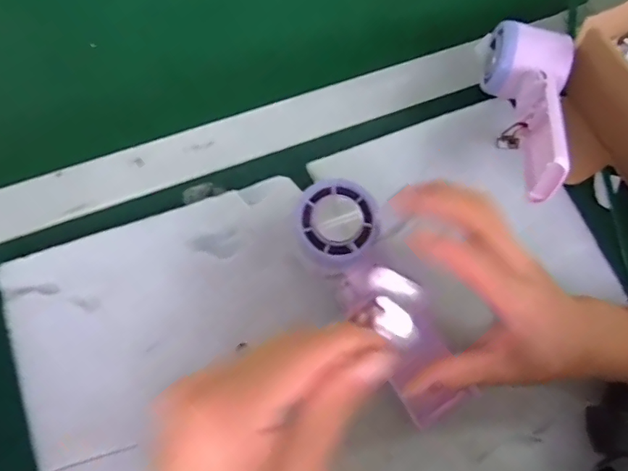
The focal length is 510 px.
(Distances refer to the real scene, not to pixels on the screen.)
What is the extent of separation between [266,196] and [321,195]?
0.07m

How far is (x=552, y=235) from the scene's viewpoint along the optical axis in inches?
15.34

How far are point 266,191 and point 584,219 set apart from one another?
0.24 metres

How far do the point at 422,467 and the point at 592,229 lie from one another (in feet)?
0.71

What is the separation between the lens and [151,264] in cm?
36.7

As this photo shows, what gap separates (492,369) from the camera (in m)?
0.27

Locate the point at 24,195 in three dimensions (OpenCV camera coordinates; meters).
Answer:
(-0.212, -0.030, 0.390)

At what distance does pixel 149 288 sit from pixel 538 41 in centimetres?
34.0

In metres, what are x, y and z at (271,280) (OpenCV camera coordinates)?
(-0.029, 0.031, 0.352)

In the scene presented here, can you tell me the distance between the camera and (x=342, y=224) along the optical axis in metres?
0.32

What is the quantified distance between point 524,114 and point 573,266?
0.12 meters

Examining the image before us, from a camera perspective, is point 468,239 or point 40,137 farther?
point 40,137

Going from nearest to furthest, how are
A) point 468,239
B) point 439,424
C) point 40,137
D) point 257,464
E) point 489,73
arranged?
1. point 257,464
2. point 468,239
3. point 439,424
4. point 489,73
5. point 40,137

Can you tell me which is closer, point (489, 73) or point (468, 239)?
point (468, 239)

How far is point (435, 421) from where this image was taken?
0.33m

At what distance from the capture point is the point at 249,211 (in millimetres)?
381

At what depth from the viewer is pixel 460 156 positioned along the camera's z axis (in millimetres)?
398

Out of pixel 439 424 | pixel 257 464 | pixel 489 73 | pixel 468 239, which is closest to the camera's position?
pixel 257 464

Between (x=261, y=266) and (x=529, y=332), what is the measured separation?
0.590 ft

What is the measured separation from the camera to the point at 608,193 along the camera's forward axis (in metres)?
0.40

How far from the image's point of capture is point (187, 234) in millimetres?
377

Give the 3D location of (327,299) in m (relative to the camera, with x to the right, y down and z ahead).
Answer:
(0.009, 0.042, 0.335)

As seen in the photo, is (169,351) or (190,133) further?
(190,133)
